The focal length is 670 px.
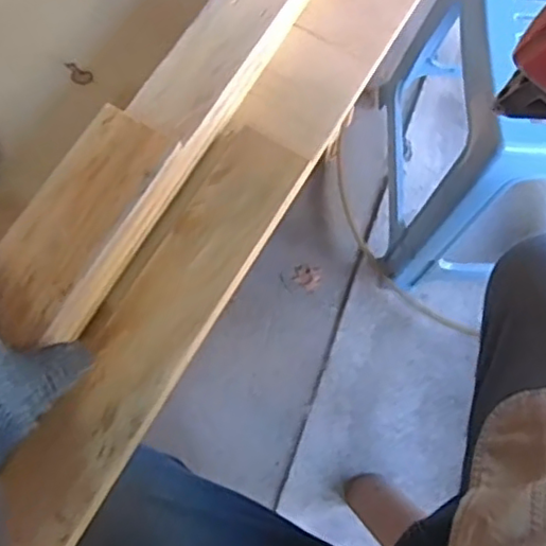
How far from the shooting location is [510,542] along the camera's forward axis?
1.390 ft

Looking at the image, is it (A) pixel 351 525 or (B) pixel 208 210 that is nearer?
(B) pixel 208 210

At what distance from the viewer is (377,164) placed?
45.67 inches

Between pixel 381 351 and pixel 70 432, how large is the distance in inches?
27.94

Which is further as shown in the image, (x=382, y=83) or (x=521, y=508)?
(x=382, y=83)

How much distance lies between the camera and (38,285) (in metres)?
0.44

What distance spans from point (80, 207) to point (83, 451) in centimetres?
16.1

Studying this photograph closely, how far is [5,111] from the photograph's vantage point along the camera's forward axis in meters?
0.53

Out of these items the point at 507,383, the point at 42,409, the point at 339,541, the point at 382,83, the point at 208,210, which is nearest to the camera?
the point at 42,409

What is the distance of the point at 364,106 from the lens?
117.8cm

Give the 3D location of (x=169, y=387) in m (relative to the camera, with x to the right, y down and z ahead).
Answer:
(-0.070, 0.076, 0.464)

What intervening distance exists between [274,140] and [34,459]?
27.9 centimetres

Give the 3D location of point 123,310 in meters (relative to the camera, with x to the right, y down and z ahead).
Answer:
(-0.107, 0.025, 0.487)

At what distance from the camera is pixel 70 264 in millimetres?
447

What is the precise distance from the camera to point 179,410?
1.05 meters

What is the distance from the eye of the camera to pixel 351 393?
1078mm

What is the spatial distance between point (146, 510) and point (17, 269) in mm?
224

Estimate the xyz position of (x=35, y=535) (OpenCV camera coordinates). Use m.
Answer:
(-0.149, 0.164, 0.444)

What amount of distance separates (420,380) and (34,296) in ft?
2.48

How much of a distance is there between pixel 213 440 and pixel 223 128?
0.64m

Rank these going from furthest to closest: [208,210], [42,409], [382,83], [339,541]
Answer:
[382,83] > [339,541] > [208,210] > [42,409]

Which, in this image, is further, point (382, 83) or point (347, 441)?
point (382, 83)

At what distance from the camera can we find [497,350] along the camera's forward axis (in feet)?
2.05
